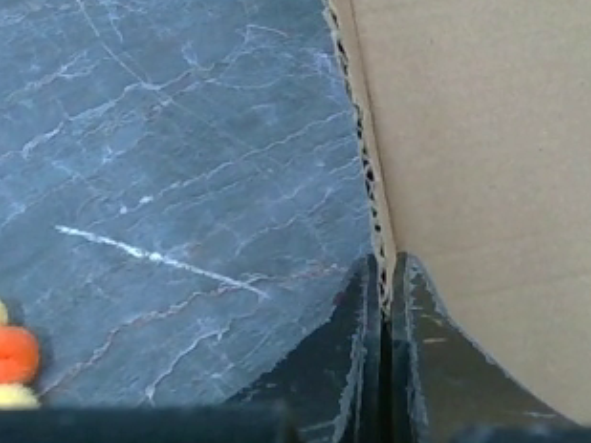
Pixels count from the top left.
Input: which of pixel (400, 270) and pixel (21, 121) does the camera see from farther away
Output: The more distant is pixel (21, 121).
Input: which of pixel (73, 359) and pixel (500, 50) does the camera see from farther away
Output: The more distant is pixel (73, 359).
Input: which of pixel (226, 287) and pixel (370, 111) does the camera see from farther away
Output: The more distant is pixel (226, 287).
